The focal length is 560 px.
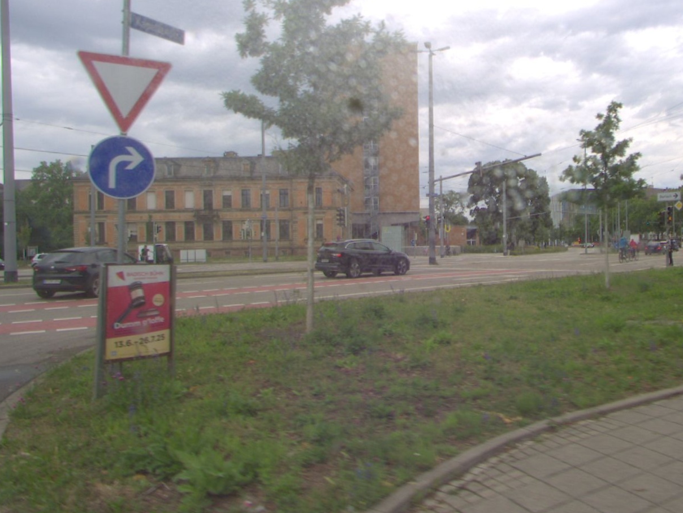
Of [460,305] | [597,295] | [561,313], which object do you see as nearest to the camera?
[561,313]

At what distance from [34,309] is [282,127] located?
905cm

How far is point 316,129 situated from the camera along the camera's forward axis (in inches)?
323

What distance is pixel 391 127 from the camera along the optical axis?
942 centimetres

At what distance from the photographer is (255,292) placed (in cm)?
1754

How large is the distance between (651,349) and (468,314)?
13.6 feet

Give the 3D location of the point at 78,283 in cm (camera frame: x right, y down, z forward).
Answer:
(-727, 74, 1684)

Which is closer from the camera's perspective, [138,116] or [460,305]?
[138,116]

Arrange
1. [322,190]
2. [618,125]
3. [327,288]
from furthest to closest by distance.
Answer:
[322,190] > [327,288] > [618,125]

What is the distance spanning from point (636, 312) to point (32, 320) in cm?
1190

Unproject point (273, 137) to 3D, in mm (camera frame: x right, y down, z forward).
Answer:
(-946, -1652, 8189)

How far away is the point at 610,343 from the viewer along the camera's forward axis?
673 centimetres

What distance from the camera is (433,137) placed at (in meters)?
36.1

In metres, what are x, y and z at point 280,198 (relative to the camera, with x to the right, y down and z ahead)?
(-8.23, -7.75, 78.76)

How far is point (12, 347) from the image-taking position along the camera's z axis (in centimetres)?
904

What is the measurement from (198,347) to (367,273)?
18.8 m

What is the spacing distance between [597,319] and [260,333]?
221 inches

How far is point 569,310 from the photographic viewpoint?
10.7 meters

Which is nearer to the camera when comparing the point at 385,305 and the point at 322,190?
the point at 385,305

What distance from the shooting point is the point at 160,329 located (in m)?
5.83

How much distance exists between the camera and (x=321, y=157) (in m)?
8.71

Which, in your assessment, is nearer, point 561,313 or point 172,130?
point 172,130

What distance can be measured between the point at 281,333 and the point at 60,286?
11129 mm
